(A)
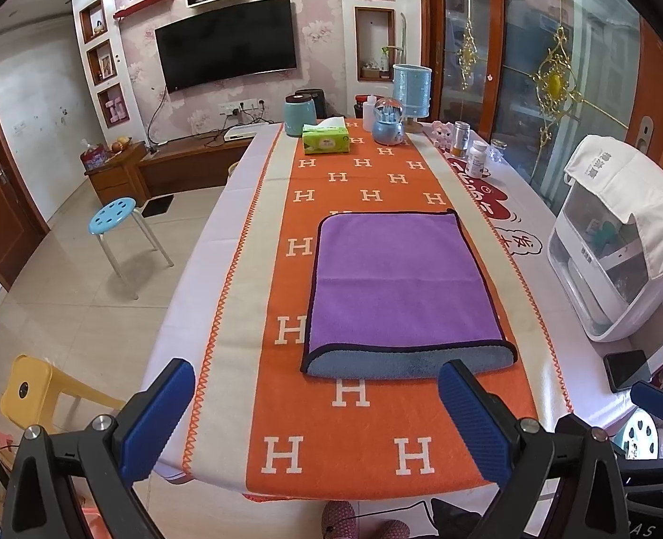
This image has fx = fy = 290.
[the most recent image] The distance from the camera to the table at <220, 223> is 0.581 m.
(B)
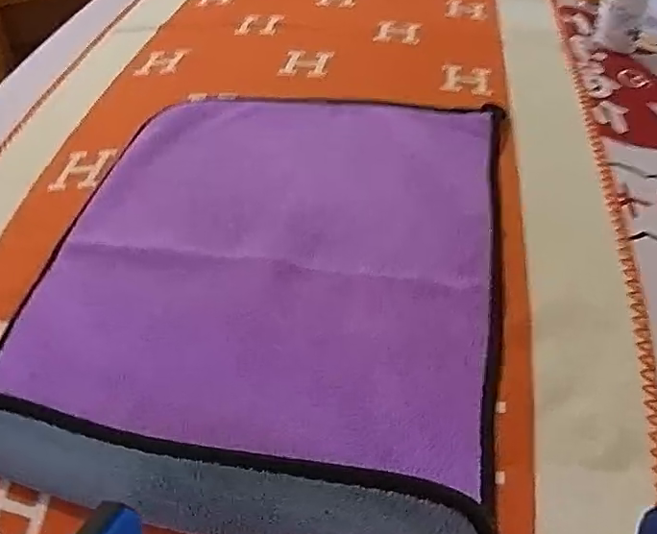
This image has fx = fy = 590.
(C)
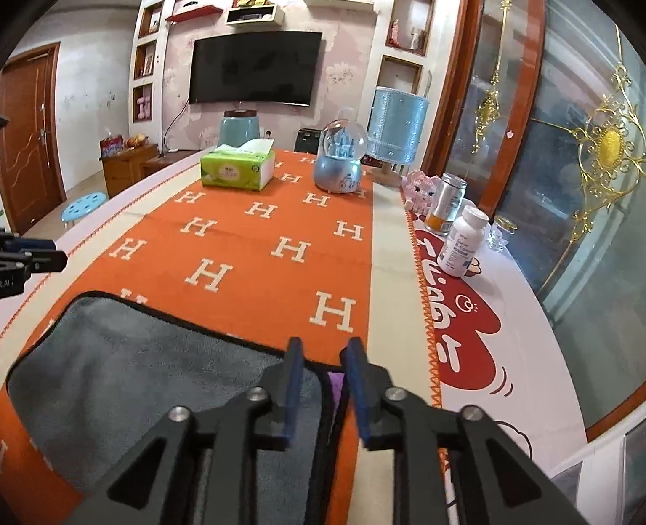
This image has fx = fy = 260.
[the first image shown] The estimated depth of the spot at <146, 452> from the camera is 0.061 m.
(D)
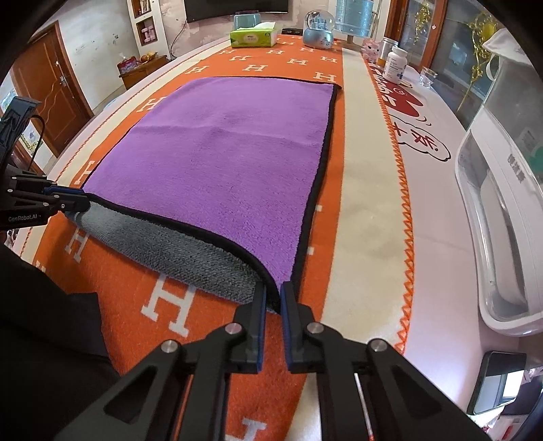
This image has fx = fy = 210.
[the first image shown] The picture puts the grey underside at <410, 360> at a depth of 0.343 m.
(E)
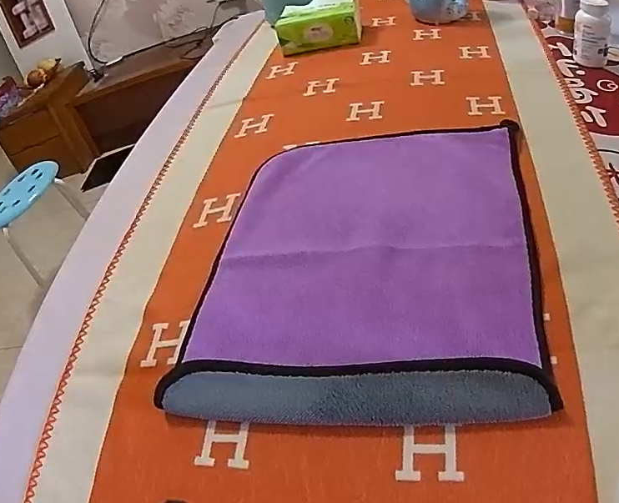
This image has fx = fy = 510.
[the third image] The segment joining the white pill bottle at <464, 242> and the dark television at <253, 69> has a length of 2.049 m.
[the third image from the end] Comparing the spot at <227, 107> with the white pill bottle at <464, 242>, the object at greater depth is the spot at <227, 107>.
